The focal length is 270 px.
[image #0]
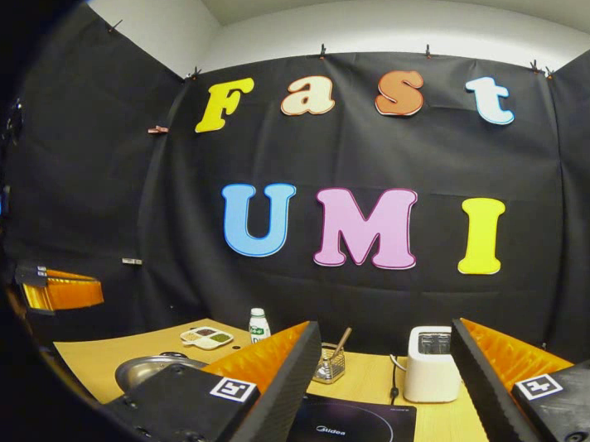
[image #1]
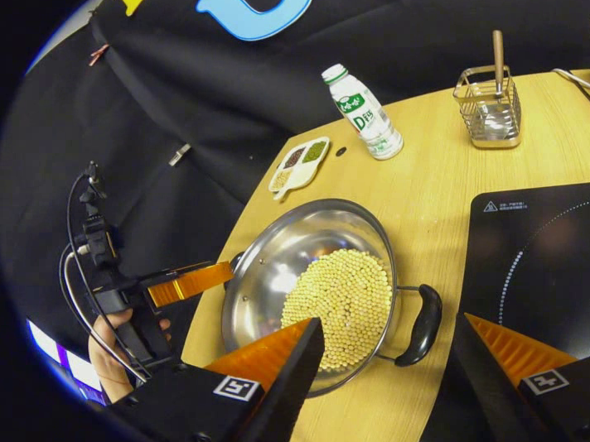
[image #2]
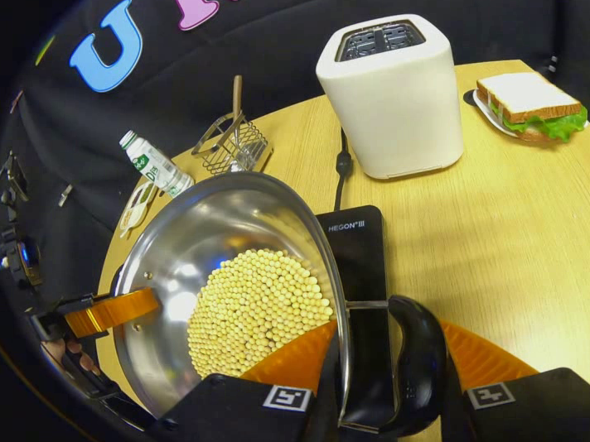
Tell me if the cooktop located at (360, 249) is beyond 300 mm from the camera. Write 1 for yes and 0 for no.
0

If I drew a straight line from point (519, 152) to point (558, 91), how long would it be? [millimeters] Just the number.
113

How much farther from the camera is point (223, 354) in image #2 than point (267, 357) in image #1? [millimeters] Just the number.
89

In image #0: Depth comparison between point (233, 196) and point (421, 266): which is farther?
point (233, 196)

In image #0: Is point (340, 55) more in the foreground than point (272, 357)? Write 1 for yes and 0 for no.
0

